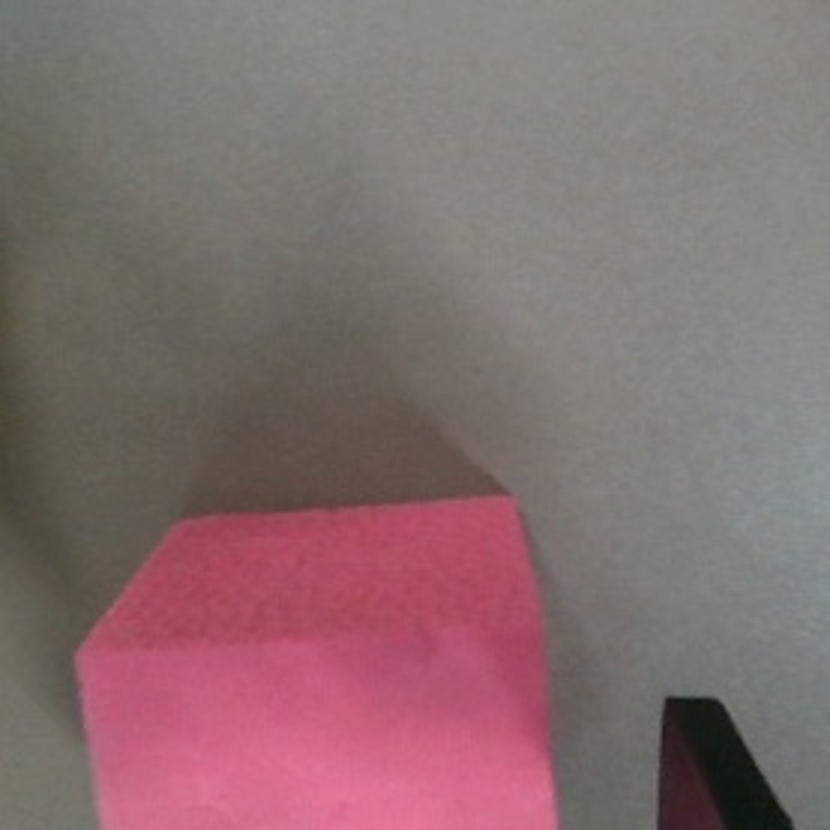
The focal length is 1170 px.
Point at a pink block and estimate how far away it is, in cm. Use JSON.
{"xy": [313, 681], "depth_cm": 14.5}
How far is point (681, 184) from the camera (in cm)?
19.4
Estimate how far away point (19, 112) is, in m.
0.197
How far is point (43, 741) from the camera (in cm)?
21.2
